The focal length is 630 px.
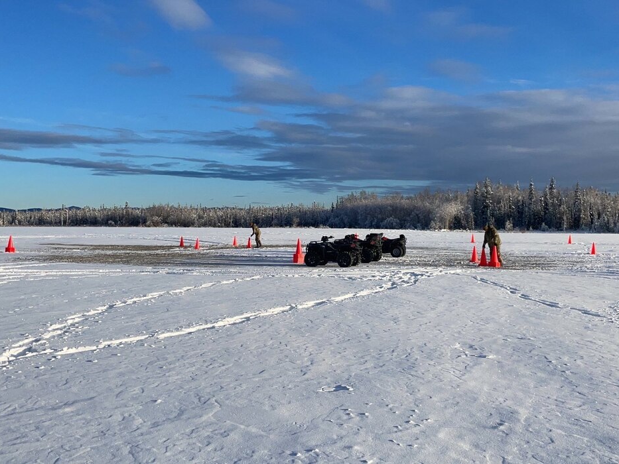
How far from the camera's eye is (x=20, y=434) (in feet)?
15.6

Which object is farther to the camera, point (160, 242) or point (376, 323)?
point (160, 242)

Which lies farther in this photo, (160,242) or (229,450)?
(160,242)

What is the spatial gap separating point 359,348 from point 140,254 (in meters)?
20.9

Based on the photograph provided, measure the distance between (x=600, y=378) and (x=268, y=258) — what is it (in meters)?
19.0

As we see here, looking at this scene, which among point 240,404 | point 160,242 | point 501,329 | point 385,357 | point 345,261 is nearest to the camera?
point 240,404

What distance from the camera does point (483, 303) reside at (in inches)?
470

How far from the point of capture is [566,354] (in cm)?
752

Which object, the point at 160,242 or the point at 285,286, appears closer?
the point at 285,286

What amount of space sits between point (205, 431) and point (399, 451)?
1.48m

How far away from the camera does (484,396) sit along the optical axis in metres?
5.79

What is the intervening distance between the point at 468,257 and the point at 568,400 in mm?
20792

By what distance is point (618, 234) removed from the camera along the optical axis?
6733 centimetres

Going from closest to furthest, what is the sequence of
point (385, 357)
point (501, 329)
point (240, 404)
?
point (240, 404) → point (385, 357) → point (501, 329)

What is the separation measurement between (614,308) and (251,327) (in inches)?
263

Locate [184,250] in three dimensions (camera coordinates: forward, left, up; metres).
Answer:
(30.32, 6.01, -0.92)

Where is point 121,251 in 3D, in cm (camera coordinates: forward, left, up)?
(2986, 894, -93)

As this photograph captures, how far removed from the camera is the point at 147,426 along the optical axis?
4.94 meters

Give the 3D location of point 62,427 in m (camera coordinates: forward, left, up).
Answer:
(4.90, 1.93, -1.52)

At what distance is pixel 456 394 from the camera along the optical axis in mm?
5851

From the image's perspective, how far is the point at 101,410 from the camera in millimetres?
5328

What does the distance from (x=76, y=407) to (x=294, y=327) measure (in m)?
4.30

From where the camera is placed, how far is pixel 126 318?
33.0 feet
